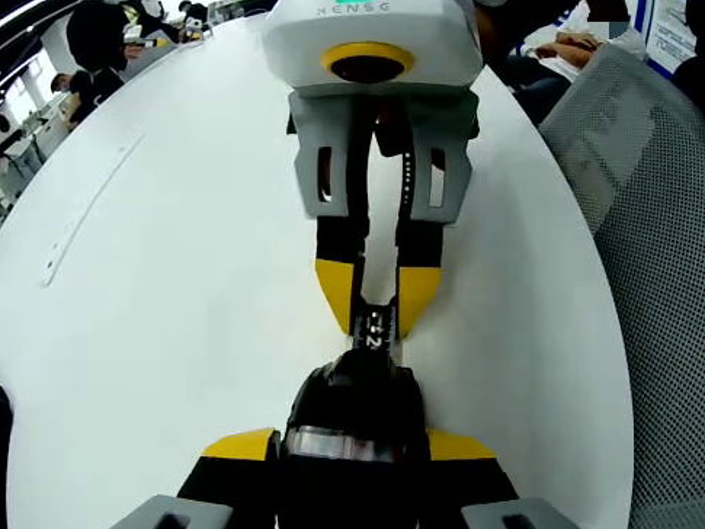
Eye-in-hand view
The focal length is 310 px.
(1) For pixel 271,314 and pixel 230,443, how much farther from the camera is the first? Roughly is fine.
Solution: Depth difference is 108 mm.
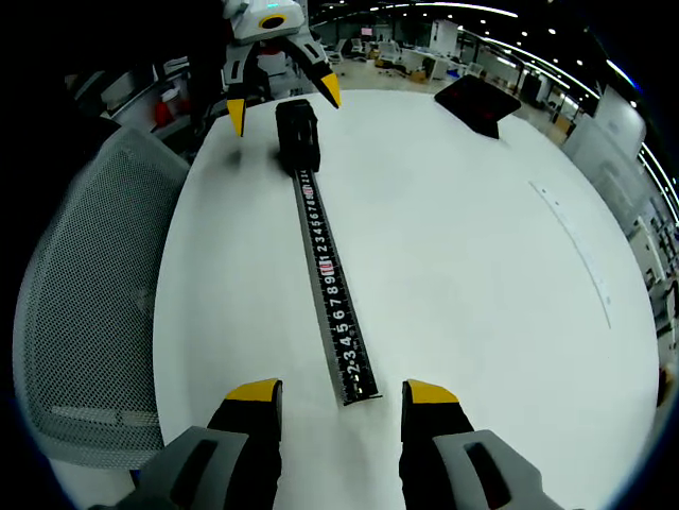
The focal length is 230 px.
(2) For pixel 207,169 and pixel 422,272, how much farther from the camera is the first? Roughly is fine.
Solution: Depth difference is 98 mm.
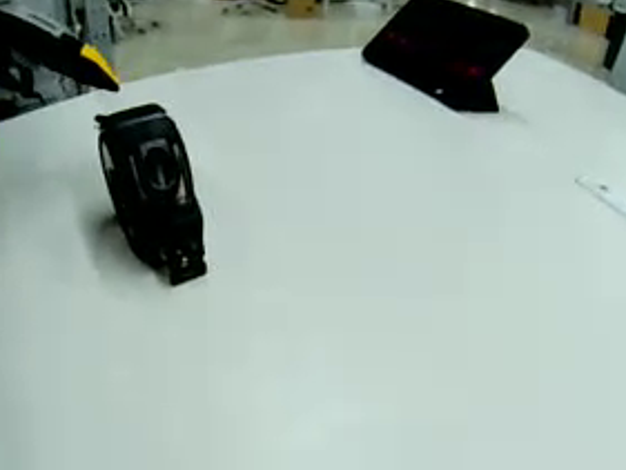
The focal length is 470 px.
(3) For pixel 453,161 and pixel 339,406, how much farther from the camera is the first? Roughly is fine.
Solution: Depth difference is 193 mm.
